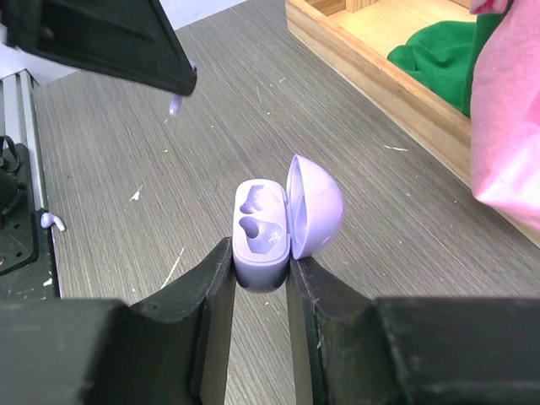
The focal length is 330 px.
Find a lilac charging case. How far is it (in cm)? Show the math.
Position in the image: (278, 224)
Edge pixels: (233, 258), (328, 175)
Size in pixels = √((328 - 233)² + (258 - 175)²) = 126 px
Physical size ≈ 4.5 cm
Depth = focal length · physical size / size in pixels = 330 · 4.5 / 126 = 11.8 cm
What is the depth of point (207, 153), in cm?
39.3
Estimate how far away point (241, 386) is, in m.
0.25
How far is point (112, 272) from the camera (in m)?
0.32
